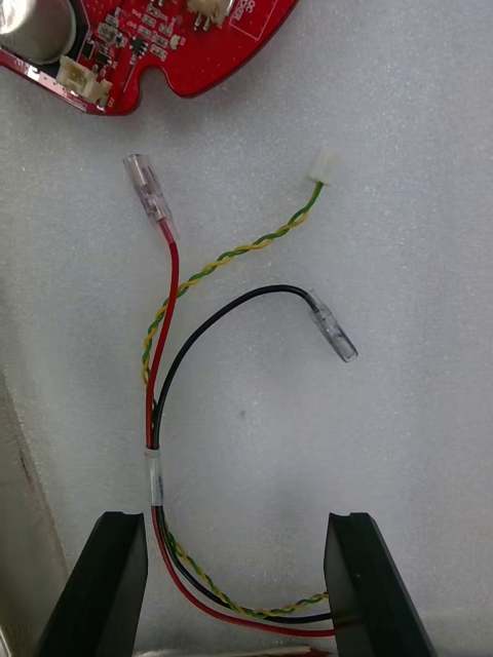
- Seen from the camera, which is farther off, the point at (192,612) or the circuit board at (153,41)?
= point at (192,612)
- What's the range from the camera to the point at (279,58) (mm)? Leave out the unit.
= 98
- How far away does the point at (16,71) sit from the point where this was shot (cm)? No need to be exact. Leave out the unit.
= 9
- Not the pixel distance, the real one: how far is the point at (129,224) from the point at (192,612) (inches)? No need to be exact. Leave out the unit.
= 6
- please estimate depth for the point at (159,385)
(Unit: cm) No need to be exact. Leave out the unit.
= 13
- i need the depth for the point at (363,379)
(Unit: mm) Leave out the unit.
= 125
